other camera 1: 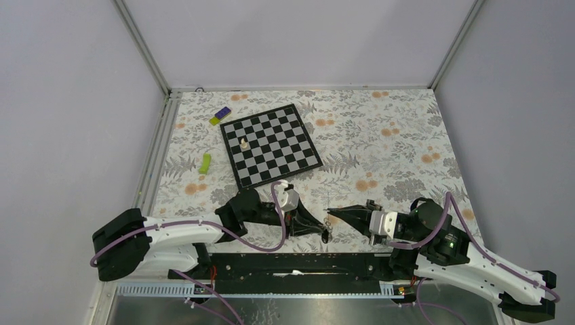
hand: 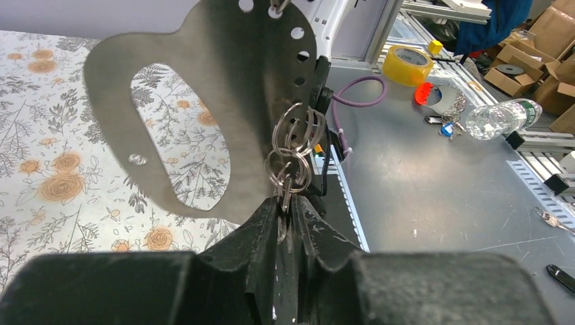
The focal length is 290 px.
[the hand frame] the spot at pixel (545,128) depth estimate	2.371 metres
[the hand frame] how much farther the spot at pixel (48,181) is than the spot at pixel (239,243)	0.267 metres
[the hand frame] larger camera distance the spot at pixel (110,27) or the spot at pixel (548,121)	The spot at pixel (548,121)
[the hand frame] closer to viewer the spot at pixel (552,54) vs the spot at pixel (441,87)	The spot at pixel (441,87)
